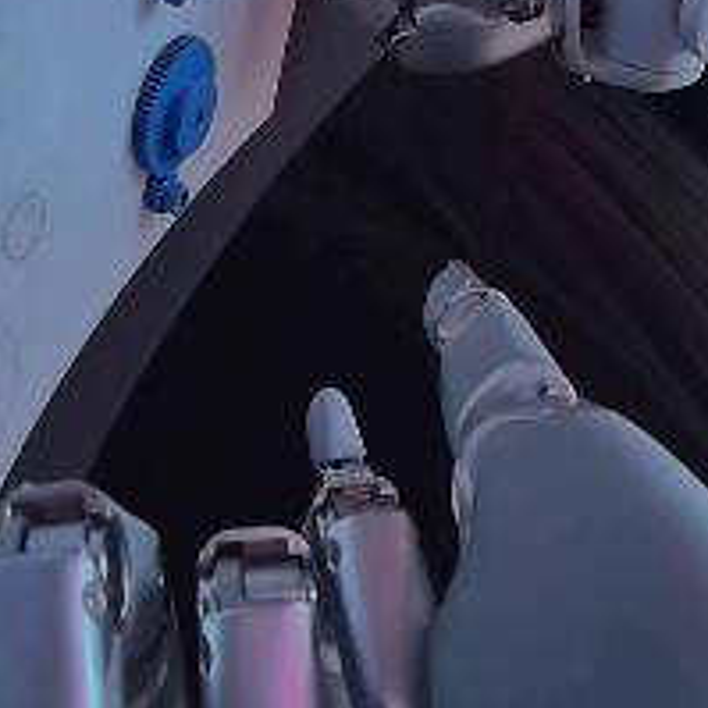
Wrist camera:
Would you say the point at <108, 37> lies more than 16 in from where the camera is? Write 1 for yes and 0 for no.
0
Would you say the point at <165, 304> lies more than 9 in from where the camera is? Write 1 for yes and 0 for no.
1
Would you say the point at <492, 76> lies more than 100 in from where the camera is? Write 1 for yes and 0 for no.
0
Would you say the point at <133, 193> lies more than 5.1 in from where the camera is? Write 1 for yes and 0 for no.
1
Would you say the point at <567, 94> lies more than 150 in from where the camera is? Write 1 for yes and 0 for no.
0
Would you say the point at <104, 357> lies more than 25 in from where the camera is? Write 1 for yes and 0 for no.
0
